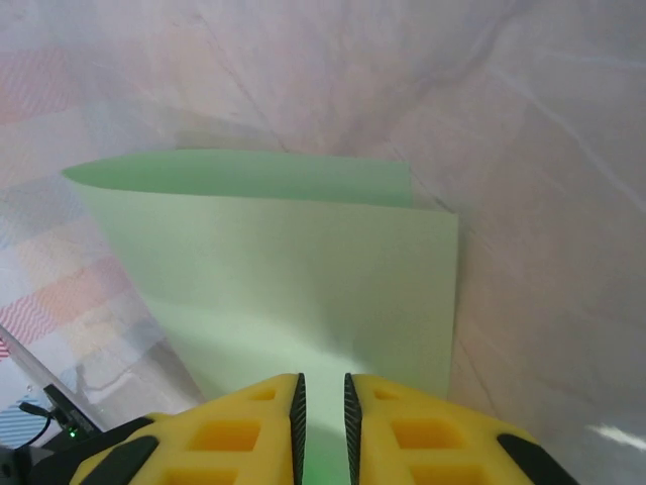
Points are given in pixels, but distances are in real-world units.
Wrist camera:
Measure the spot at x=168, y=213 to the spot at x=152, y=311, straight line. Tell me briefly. I get 5.5 cm.
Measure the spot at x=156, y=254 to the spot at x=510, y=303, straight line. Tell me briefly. I get 9.2 cm.
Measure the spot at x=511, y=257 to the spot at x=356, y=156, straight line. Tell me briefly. I get 3.0 cm.
